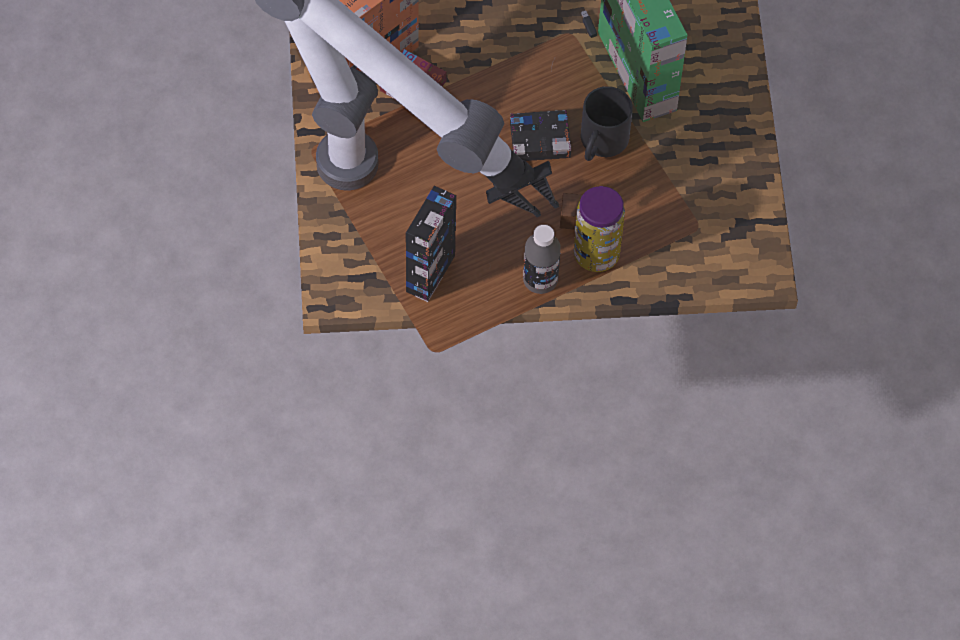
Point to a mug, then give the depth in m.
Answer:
(606,122), 4.878 m

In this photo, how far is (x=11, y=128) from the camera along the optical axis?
5837 millimetres

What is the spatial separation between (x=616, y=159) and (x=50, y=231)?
4.424ft

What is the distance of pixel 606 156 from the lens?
15.913ft

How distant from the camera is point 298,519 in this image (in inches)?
215.05

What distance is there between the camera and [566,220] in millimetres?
4765

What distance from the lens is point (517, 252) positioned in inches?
187.70

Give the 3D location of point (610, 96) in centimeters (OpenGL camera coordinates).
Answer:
(20.5, 35.2, -483.2)

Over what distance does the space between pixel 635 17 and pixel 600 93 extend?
15.4 centimetres

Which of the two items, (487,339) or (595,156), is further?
(487,339)

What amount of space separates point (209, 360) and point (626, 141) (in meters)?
1.112

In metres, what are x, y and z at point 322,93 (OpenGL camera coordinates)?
(-0.237, 0.341, -4.624)

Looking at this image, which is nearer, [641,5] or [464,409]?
[641,5]

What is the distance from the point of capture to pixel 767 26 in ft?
19.616

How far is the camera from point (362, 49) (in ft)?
14.616

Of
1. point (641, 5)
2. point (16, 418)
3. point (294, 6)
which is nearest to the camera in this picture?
point (294, 6)

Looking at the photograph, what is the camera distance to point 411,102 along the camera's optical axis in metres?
4.482

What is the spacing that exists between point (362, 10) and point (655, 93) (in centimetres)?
48.1
